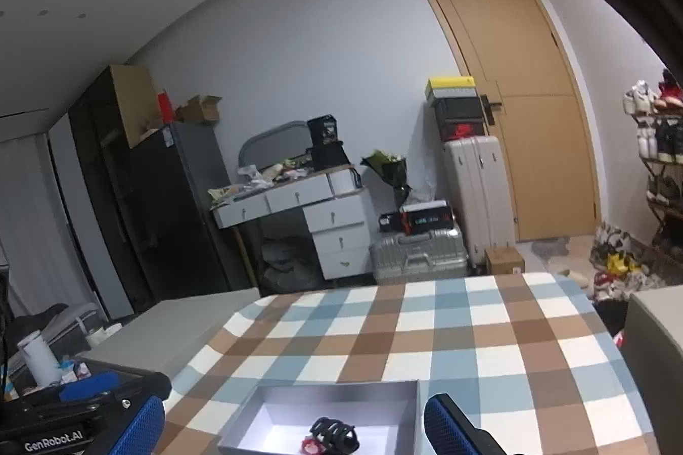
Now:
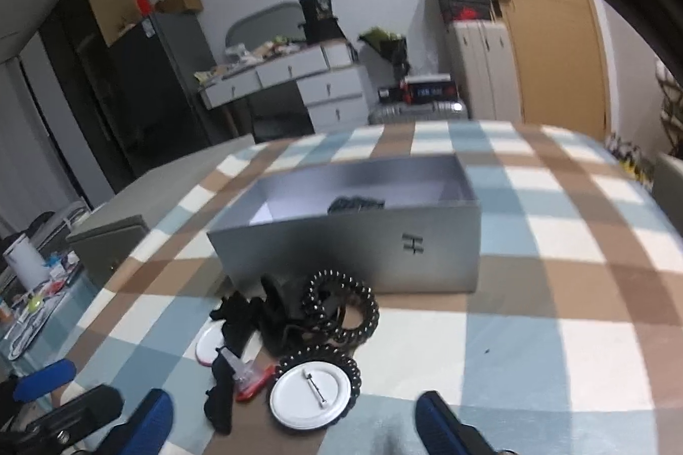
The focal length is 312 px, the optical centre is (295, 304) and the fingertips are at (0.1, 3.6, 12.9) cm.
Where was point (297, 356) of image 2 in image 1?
out of view
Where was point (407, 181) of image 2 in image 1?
[377, 401]
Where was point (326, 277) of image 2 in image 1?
out of view
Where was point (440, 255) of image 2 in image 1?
out of view
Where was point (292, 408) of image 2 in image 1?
out of view
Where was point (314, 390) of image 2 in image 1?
out of view
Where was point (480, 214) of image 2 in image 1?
out of view
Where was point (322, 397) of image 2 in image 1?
out of view
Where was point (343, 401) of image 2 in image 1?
out of view
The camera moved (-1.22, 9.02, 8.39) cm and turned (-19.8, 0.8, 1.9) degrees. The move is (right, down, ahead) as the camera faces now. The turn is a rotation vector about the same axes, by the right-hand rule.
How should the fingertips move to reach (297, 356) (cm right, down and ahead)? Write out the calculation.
Match in image 1: out of view, so can't triangulate
Depth by eye ≈ 17.8 cm
Right of the camera = (x − centre x) × depth / focal length = (297 − 295) × 17.8 / 312 = 0.1 cm
Down from the camera = (y − centre y) × depth / focal length = (356 − 304) × 17.8 / 312 = 3.0 cm
From the fingertips = (right, down, depth) − fingertips = (0.1, 3.0, 17.8) − (0.1, 3.6, 12.9) = (0.0, -0.6, 4.9) cm
If I closed now, would that point be between the fingertips? no
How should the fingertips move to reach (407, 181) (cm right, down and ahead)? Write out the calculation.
Match in image 1: (377, 401)
Lens distortion: too large to triangulate
Depth by eye ≈ 23.4 cm
Right of the camera ≈ 9.3 cm
Down from the camera ≈ -10.2 cm
From the fingertips = (right, down, depth) − fingertips = (9.3, -10.2, 23.4) − (0.1, 3.6, 12.9) = (9.2, -13.8, 10.5) cm
If I closed now, would that point be between the fingertips? no
